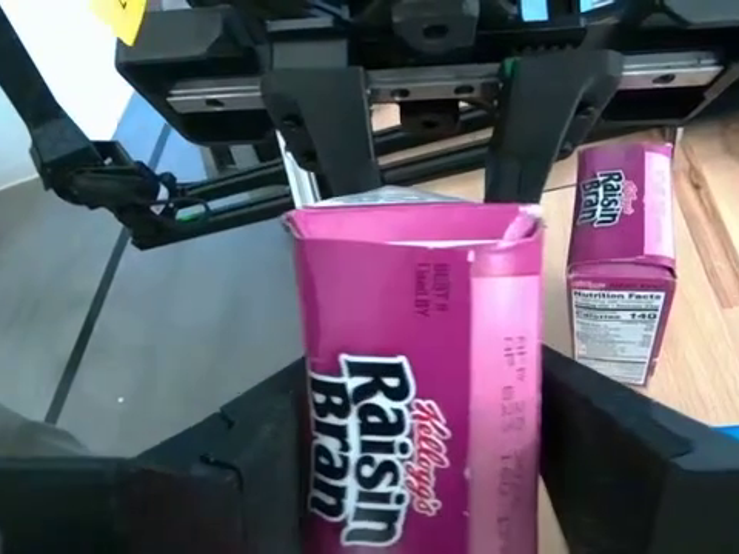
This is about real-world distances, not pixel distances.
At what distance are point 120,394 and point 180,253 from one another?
587mm

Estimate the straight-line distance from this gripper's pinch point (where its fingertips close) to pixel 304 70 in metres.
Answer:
0.082

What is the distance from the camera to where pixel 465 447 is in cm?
7.8

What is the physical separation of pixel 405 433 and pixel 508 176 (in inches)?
3.28

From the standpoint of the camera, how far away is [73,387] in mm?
1806

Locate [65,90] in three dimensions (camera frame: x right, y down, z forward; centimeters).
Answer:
(-161.2, -99.1, 263.4)

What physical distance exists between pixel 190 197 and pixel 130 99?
289.0 cm

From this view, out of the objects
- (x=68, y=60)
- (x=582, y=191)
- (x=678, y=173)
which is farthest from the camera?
(x=68, y=60)

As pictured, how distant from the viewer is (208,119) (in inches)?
7.20

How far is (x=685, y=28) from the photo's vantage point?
0.127m

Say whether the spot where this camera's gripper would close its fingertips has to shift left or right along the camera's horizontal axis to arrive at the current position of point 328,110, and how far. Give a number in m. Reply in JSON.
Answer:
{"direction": "left", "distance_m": 0.022}

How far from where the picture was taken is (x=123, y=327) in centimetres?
187.8

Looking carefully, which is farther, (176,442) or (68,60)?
(68,60)

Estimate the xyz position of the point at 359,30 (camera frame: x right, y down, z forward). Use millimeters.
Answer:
(-3, -69, 140)

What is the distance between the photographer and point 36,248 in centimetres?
246.8

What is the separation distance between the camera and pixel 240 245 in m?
1.869

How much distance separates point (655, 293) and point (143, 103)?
10.957ft

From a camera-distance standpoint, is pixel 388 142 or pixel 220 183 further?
pixel 220 183

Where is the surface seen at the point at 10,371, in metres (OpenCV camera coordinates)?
(-1.449, 0.381, 2.002)

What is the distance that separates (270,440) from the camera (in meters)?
0.069

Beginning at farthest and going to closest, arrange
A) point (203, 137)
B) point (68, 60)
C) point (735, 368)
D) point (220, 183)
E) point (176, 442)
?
point (68, 60), point (220, 183), point (735, 368), point (203, 137), point (176, 442)

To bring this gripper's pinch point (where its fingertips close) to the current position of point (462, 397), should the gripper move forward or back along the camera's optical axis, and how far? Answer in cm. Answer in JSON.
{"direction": "back", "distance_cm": 3.2}

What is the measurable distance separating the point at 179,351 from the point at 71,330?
0.630m

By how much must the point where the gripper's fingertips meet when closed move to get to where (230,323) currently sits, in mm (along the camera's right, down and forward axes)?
(-476, 138, 1560)

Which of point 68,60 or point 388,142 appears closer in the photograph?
point 388,142

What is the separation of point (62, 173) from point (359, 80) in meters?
0.485

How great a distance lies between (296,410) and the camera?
8.1 cm
